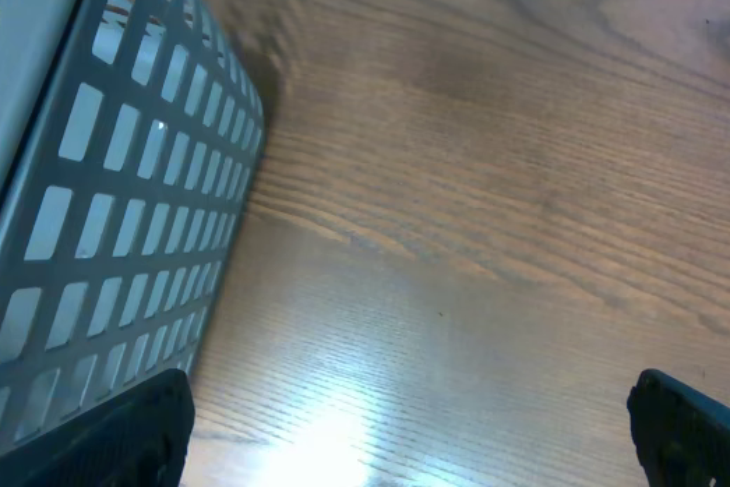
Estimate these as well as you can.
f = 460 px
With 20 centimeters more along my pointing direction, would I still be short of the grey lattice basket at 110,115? no
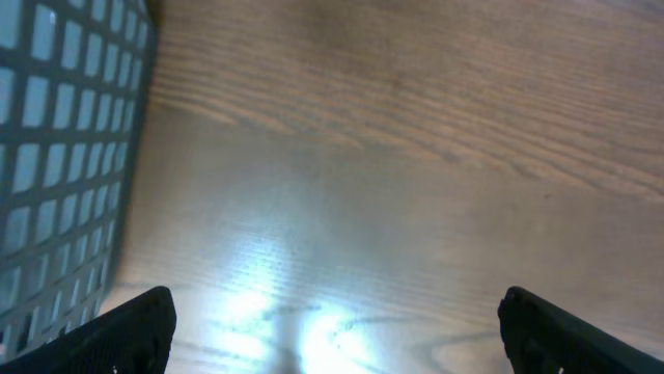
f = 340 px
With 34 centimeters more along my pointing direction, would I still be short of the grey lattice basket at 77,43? no
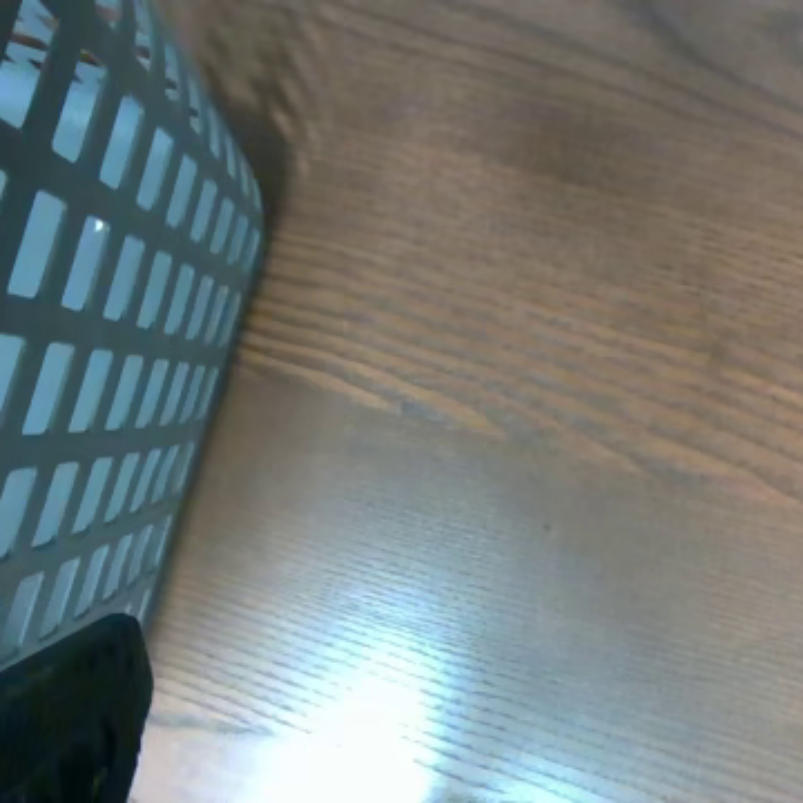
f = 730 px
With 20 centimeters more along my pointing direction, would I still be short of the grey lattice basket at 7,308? no
